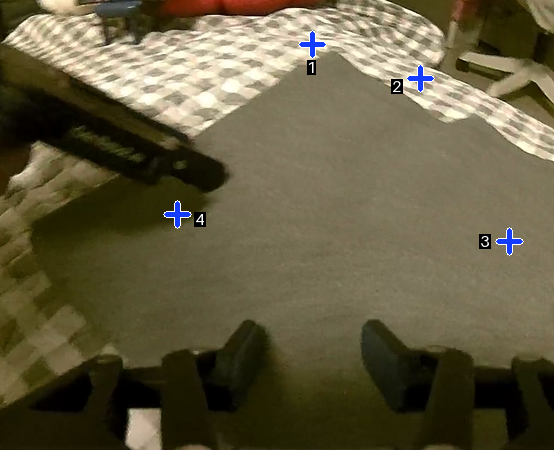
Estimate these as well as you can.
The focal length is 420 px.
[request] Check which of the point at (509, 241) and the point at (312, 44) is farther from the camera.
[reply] The point at (312, 44)
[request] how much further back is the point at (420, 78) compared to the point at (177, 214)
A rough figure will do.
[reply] ~18 cm
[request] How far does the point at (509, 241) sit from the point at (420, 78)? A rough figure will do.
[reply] ~26 cm
